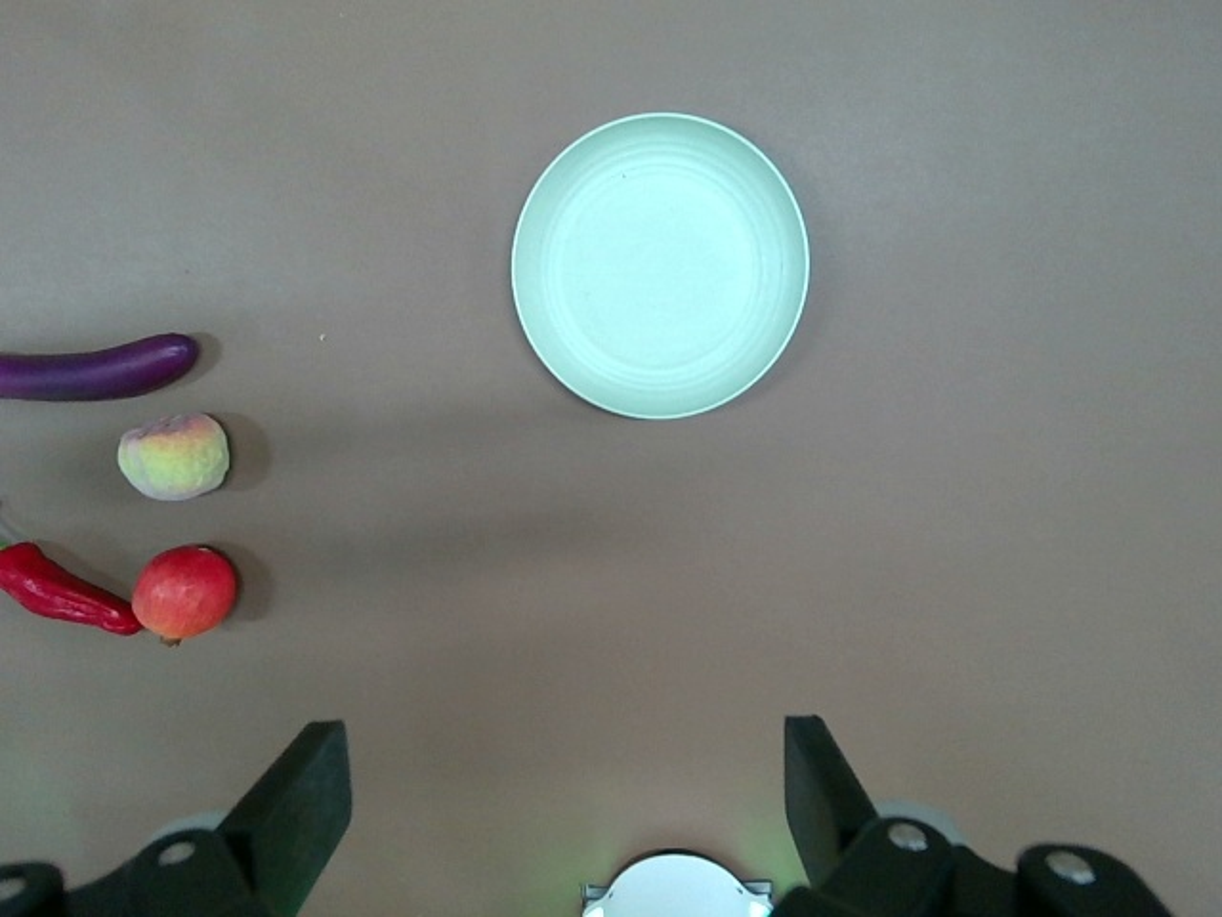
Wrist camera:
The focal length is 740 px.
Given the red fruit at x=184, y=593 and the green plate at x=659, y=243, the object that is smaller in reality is the red fruit.
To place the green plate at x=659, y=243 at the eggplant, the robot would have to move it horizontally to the left in the image.
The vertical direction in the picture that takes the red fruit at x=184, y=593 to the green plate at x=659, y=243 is up.
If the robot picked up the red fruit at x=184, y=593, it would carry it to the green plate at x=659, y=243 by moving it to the right in the frame.
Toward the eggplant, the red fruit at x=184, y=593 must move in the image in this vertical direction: up.
